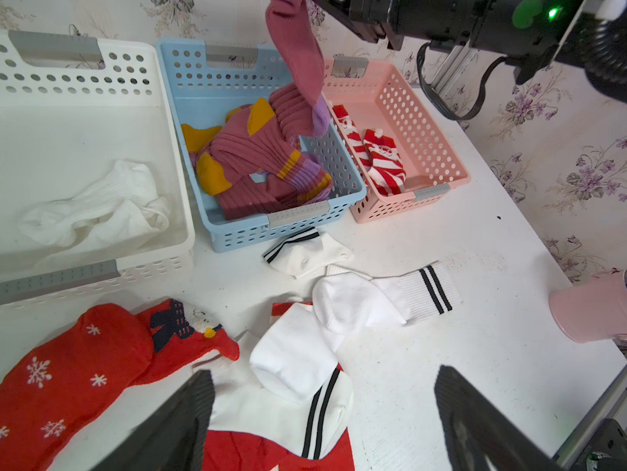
Q: Estimate the left/right move needed to align the gripper with the red socks at (69, 375).
1: left: 22.5 cm 2: right: 22.5 cm
A: 1
Q: Looking down from my wrist, is the maroon-purple sock at (298, 53) off to my left?
1: No 2: Yes
A: 2
Q: Robot self-check: advance 22 cm in gripper direction; still short of the red socks at (69, 375)?
1: Yes 2: No
A: 2
